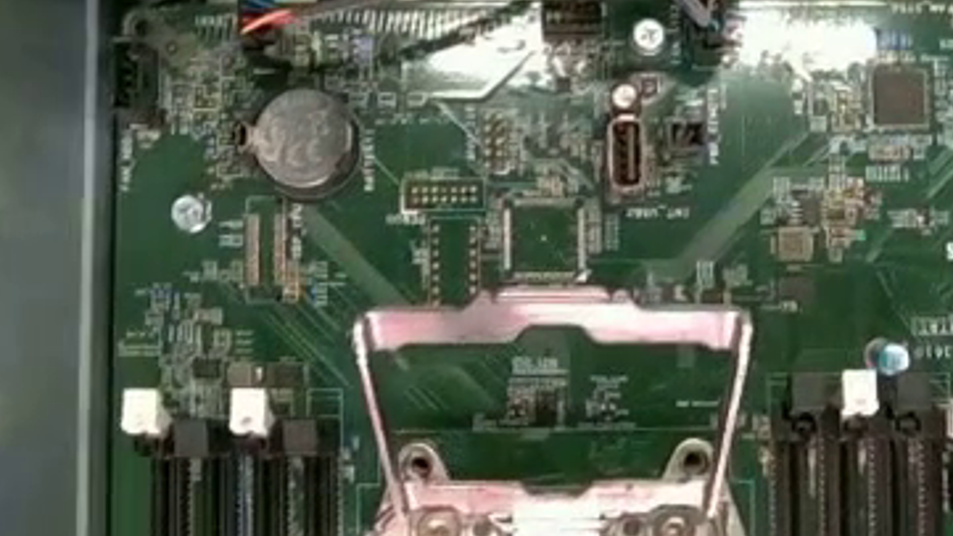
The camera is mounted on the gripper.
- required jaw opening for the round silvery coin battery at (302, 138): 0.022 m
